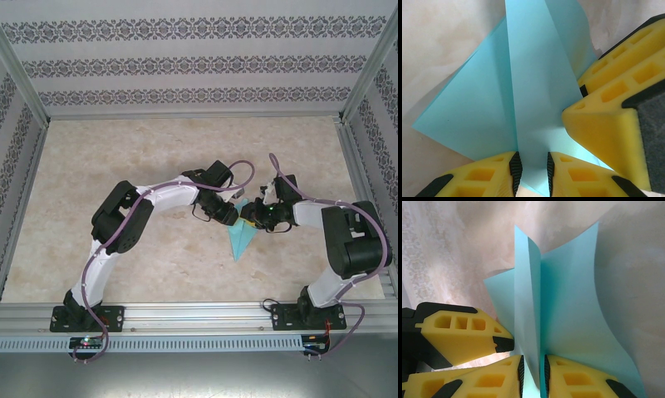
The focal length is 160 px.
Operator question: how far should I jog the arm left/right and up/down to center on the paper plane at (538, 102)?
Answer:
right: 3 millimeters, up: 31 millimeters
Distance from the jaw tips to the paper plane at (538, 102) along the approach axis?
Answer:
10 millimeters
